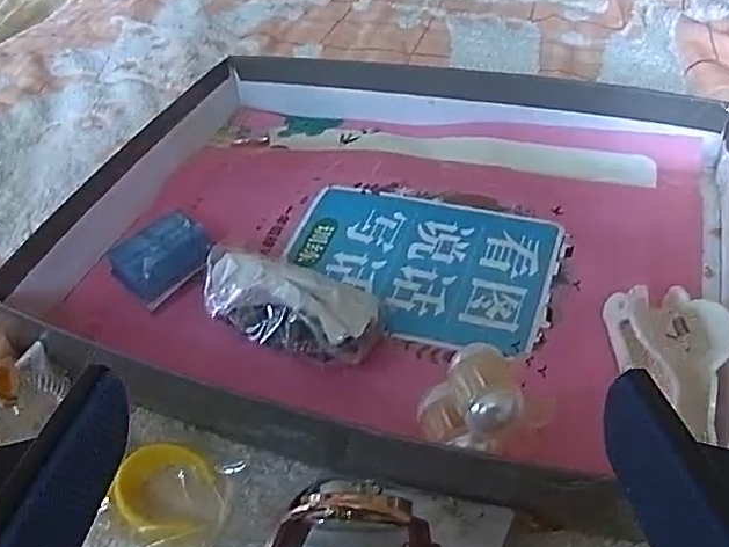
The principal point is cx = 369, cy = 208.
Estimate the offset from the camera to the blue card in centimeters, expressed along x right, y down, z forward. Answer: (-9.2, 2.8, 30.7)
